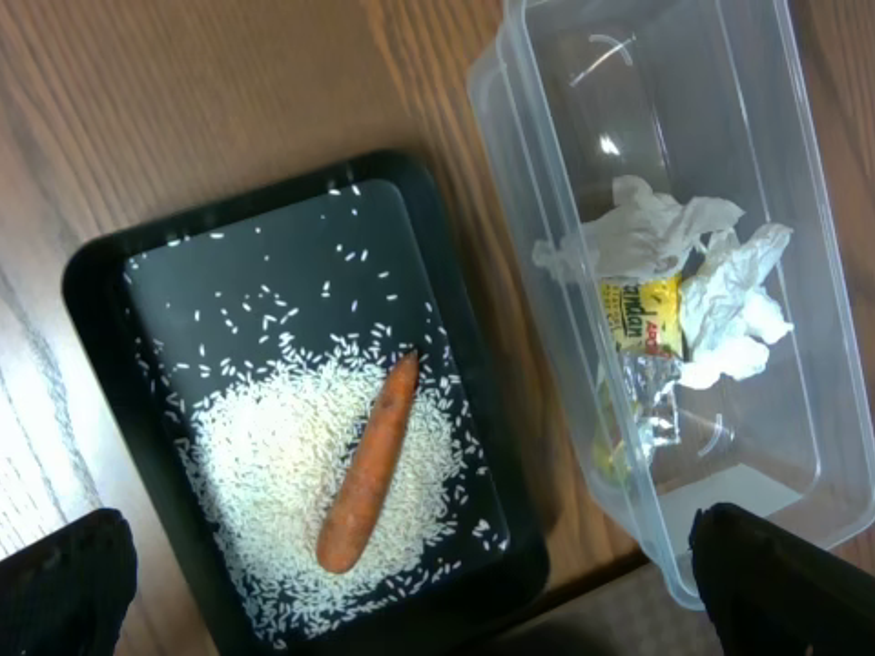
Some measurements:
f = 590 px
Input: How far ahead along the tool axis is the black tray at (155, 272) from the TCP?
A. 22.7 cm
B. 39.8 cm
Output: A.
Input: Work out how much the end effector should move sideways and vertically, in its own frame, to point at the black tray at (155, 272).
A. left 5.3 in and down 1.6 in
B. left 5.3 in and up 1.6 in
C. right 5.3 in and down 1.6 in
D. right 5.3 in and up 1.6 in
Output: A.
